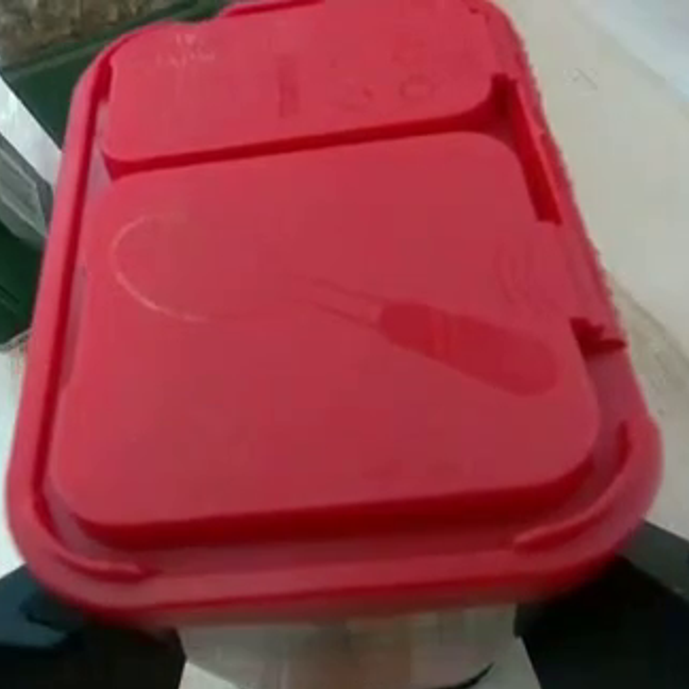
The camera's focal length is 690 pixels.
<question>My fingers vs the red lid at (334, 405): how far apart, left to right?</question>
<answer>0.007 m to the left.</answer>
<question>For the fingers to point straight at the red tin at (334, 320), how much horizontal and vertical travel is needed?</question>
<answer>0.007 m to the left, 0.040 m up.</answer>
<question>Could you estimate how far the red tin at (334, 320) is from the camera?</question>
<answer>About 0.059 m.</answer>
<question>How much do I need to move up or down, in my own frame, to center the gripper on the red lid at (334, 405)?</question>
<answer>0.034 m up.</answer>
